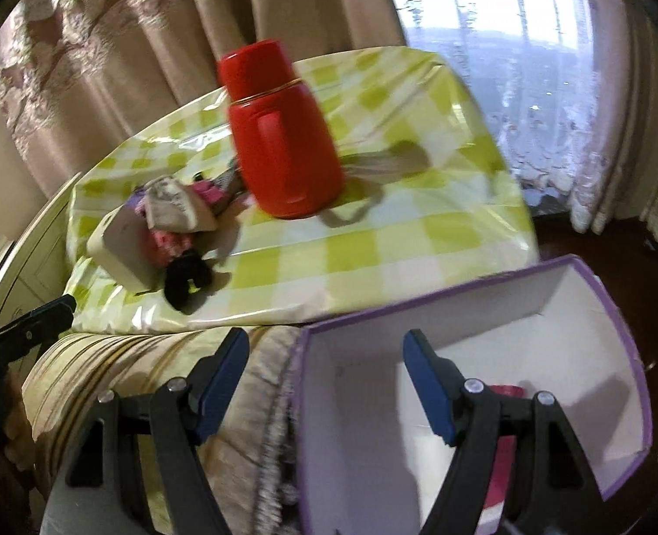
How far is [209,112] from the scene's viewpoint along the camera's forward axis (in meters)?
0.60

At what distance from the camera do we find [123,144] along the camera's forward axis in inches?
22.87

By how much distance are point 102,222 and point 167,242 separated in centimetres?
11.2

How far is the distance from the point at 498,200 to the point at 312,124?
24.0cm

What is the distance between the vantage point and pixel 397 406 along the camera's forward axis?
230 millimetres

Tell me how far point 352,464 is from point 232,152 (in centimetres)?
66.3

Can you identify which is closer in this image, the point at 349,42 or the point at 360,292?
the point at 360,292

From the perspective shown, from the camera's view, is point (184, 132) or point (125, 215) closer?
point (125, 215)

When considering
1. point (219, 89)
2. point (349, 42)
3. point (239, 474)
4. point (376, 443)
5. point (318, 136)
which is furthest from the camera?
point (219, 89)

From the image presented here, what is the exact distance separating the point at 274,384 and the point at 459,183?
315 millimetres

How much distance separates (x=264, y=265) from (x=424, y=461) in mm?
274

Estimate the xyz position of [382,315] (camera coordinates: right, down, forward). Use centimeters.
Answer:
(4.7, 4.2, 23.2)

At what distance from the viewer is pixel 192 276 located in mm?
286

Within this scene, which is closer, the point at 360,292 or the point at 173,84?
the point at 360,292

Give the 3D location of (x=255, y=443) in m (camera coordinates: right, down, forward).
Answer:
(-0.048, 0.117, 0.146)

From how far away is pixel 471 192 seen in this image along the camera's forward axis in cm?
29.3

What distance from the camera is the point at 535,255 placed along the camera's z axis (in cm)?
22.0

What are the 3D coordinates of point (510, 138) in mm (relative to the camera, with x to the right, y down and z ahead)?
(669, -465, 737)

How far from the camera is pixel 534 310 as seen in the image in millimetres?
266

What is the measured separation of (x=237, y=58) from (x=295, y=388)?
332mm

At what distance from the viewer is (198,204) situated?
0.34m

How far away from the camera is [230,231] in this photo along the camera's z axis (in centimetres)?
37.3

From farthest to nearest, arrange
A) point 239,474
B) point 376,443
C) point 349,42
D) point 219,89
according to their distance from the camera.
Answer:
point 219,89 → point 349,42 → point 376,443 → point 239,474
